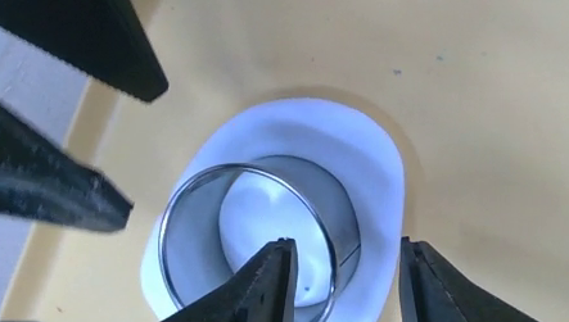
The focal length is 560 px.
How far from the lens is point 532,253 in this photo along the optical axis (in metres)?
0.169

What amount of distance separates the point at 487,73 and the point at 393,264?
7.0cm

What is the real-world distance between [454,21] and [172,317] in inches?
4.93

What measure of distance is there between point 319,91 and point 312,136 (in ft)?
0.051

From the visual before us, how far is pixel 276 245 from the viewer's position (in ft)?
0.442

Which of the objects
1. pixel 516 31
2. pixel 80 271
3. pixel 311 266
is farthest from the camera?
pixel 80 271

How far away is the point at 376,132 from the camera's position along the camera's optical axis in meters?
0.183

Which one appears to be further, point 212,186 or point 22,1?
point 212,186

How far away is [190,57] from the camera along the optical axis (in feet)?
0.693

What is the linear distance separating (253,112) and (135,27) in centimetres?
6.4

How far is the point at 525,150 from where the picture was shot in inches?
6.49

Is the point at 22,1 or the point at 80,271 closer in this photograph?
the point at 22,1

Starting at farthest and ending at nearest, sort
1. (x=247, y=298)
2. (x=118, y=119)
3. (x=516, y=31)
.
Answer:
(x=118, y=119) → (x=516, y=31) → (x=247, y=298)

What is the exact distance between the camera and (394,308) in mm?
192

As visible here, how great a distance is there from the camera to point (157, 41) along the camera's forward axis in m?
0.217

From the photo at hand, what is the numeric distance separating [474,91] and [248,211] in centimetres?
8.8

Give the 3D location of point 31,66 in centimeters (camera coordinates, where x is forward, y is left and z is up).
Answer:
(24.7, 10.5, 4.0)

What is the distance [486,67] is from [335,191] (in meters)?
0.064

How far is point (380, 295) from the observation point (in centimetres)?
18.9

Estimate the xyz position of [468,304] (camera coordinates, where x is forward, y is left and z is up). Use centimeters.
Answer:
(9.0, -3.1, -2.4)

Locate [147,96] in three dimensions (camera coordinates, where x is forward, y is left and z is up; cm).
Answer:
(16.9, 4.0, 1.9)

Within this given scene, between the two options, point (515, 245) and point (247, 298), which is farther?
point (515, 245)

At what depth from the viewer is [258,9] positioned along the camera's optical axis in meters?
0.196
